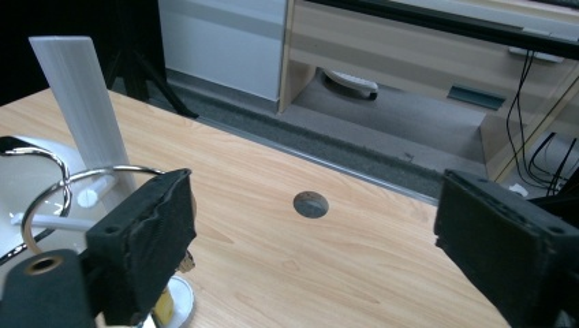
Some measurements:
**Would the small dark round disc go between two walls 0.03 m apart?
Options: No | Yes**
No

